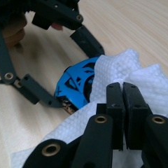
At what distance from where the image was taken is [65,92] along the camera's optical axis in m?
0.14

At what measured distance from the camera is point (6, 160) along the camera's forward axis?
0.13 metres

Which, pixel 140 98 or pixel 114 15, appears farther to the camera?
pixel 114 15

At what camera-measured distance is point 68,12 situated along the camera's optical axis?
0.15m

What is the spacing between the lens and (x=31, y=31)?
23.7 cm

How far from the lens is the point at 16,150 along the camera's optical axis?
0.14m

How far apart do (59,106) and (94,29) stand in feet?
0.46

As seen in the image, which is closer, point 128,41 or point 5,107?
point 5,107

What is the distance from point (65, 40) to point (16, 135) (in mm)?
133

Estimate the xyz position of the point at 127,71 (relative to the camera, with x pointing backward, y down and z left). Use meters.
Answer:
(-0.104, -0.009, -0.031)

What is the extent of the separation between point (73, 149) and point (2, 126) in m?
0.12

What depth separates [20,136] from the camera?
5.62 inches

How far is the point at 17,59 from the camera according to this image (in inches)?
7.98

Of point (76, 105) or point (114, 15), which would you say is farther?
point (114, 15)

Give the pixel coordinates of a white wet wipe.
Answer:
(132, 75)

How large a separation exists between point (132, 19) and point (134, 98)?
201mm

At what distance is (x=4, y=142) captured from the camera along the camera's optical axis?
14.2 cm

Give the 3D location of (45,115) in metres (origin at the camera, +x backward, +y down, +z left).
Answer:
(-0.153, 0.030, 0.037)
